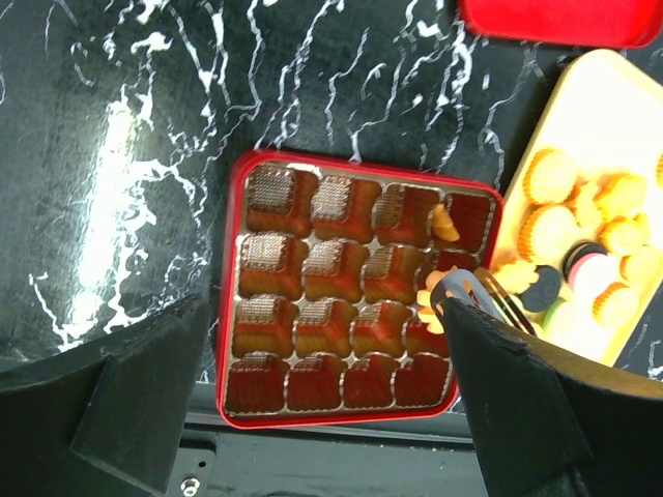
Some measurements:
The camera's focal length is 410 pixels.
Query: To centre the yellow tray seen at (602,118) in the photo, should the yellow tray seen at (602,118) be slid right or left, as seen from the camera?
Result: Left.
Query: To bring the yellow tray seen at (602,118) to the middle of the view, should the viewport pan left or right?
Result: Right.
